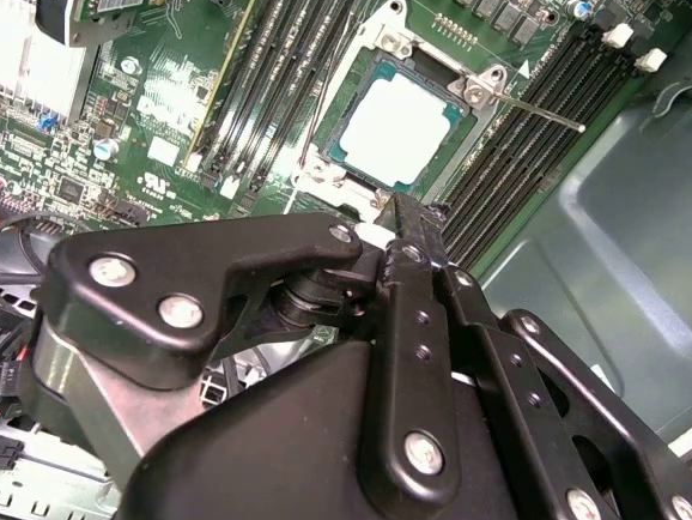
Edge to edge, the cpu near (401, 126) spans 4 centimeters.
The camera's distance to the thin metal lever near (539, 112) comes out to 22 centimeters.
